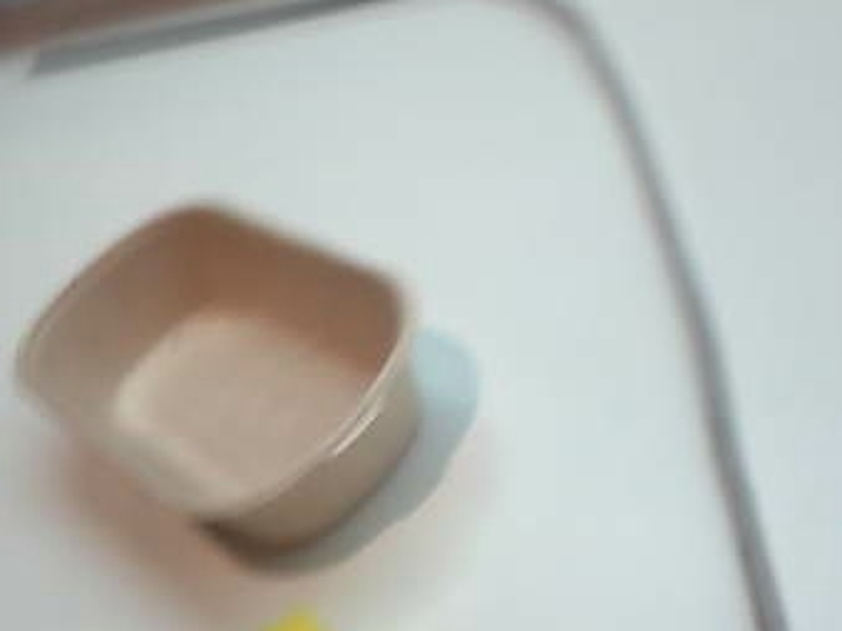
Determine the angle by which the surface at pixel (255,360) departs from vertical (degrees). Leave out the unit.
88

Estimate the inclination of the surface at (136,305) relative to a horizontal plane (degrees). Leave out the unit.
72

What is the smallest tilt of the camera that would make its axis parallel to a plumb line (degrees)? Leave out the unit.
50

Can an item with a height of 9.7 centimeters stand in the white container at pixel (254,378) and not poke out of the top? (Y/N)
N.

